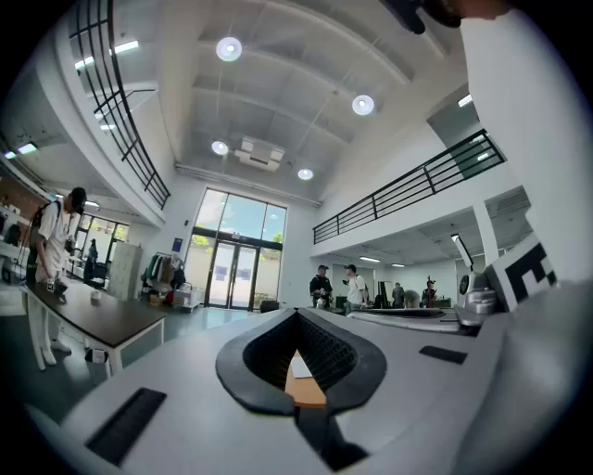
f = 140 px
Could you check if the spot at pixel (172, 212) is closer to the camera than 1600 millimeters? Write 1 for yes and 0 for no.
0
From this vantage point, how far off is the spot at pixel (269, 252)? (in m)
That's 4.859 meters.
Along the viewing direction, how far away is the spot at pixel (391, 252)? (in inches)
Roughly 167.2 inches.
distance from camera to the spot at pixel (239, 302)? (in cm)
It's roughly 409.3 centimeters from the lens.
